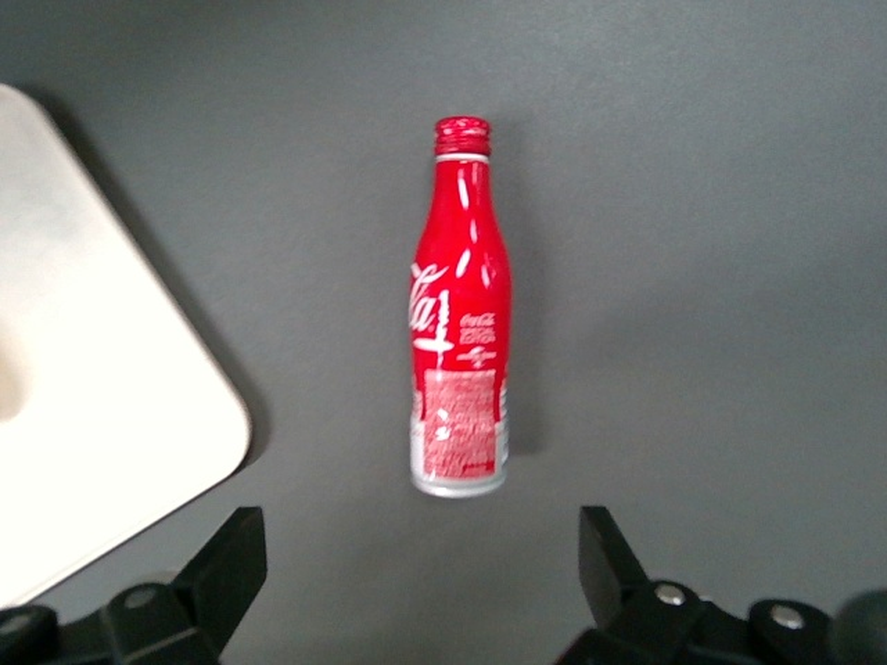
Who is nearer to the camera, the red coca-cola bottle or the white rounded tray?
The red coca-cola bottle
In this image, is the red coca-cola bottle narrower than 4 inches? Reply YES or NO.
YES
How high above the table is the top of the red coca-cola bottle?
2.1 inches
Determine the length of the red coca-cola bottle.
7.3 inches
